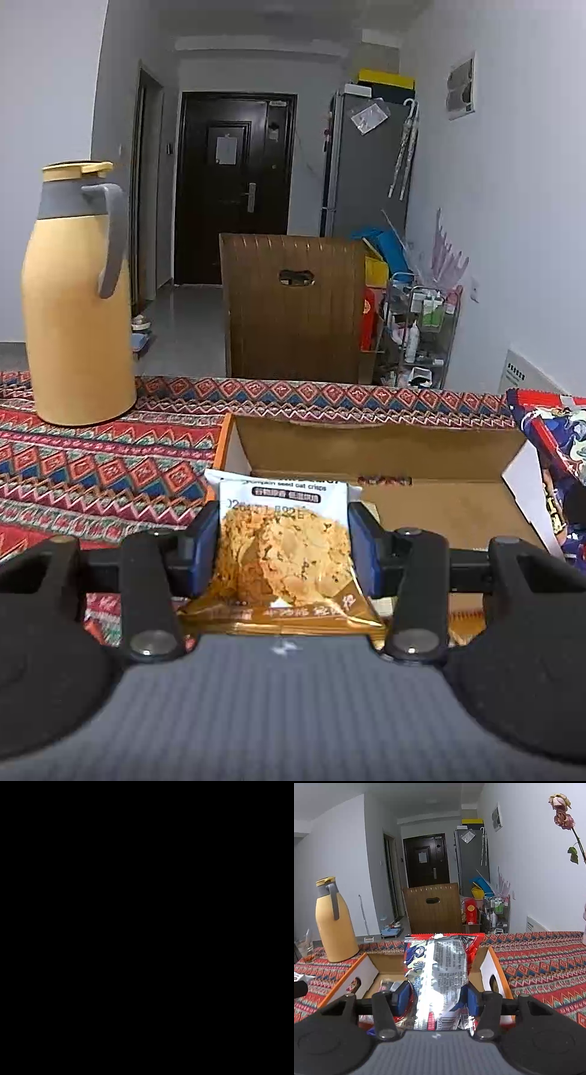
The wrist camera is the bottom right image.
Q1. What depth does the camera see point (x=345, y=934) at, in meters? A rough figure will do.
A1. 0.53 m

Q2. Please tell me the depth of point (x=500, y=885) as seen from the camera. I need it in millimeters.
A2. 2178 mm

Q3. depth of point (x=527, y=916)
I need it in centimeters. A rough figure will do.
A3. 138 cm

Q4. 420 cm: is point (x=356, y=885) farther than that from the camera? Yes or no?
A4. no

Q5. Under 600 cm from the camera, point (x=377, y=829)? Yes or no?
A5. yes

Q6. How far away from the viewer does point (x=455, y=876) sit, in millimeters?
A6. 4557 mm

